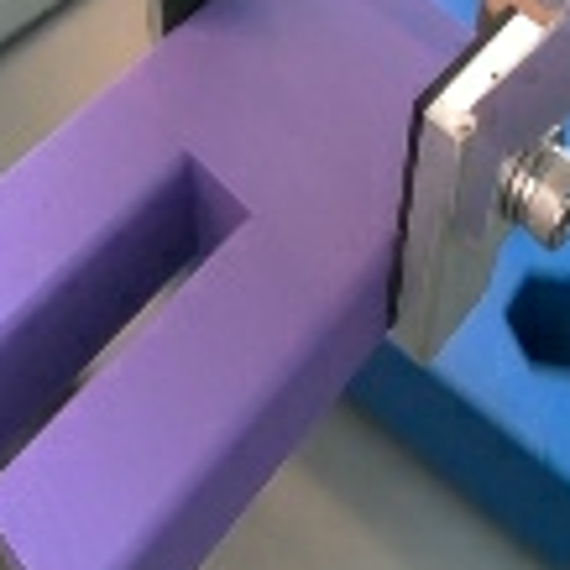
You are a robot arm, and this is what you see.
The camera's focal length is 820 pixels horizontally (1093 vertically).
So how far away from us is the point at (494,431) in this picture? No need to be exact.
roughly 313 millimetres
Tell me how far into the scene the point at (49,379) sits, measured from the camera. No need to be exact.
roughly 130 millimetres
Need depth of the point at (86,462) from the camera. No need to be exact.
roughly 107 millimetres
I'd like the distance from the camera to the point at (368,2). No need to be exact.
roughly 147 millimetres
